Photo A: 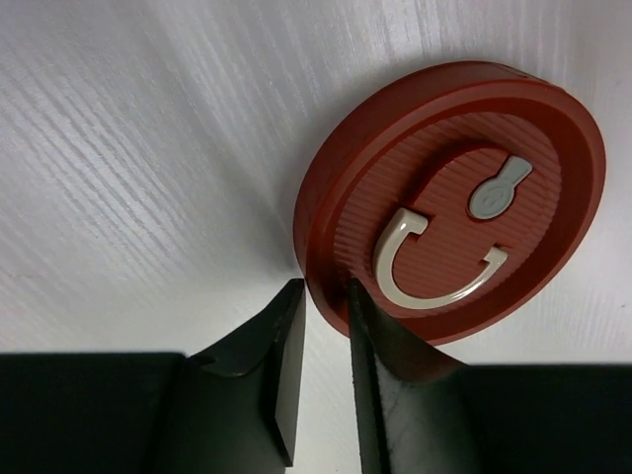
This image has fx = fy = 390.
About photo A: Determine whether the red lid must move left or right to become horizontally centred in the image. left
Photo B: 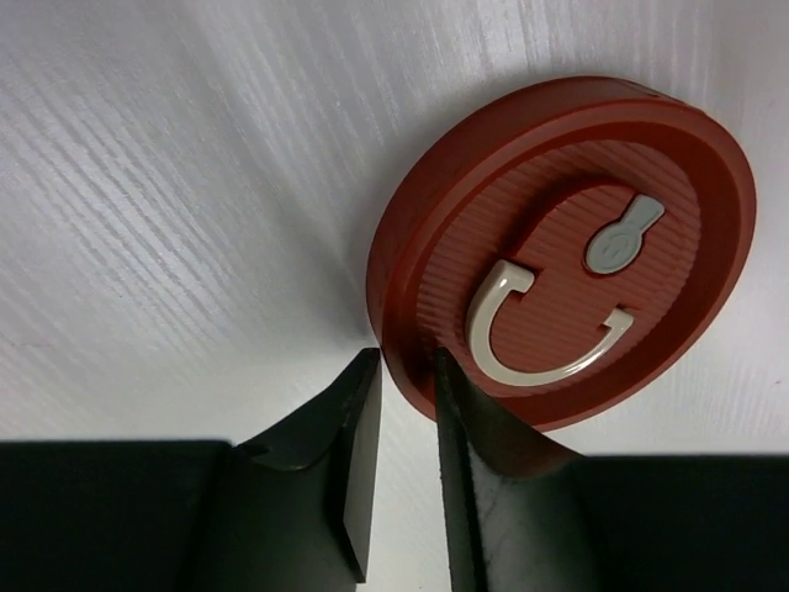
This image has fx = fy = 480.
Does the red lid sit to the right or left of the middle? right
